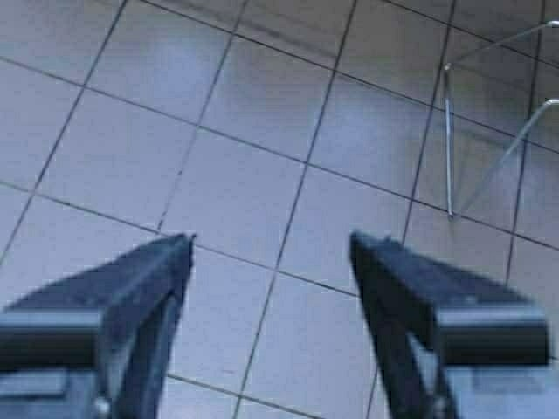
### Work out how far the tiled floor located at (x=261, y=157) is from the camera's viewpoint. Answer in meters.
1.41 m

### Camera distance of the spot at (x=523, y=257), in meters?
1.43 m

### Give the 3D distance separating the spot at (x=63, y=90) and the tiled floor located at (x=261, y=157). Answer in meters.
0.49 m

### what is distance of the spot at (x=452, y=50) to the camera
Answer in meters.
1.55 m

